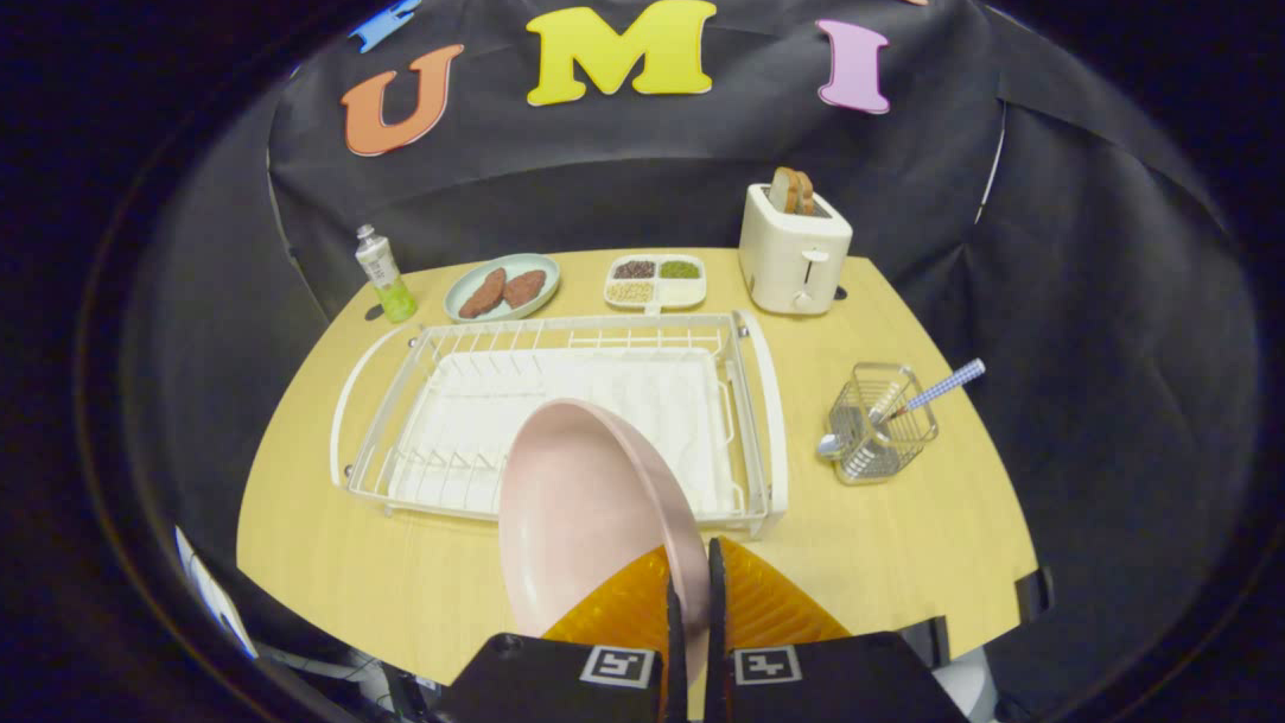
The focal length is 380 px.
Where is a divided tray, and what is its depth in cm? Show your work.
Pixel: (655, 280)
Edge pixels: (604, 286), (708, 281)
Size in the image = sqrt((708 - 604)^2 + (286 - 281)^2) = 104 px
Real size: about 17.2 cm
Depth = focal length * real size / size in the image = 380 * 17.2 / 104 = 62.8 cm
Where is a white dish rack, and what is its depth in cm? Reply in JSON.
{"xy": [472, 410], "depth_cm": 40.2}
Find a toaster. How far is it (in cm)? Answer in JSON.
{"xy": [794, 249], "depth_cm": 46.0}
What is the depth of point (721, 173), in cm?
62.7
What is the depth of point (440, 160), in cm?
46.2
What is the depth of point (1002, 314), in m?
0.69
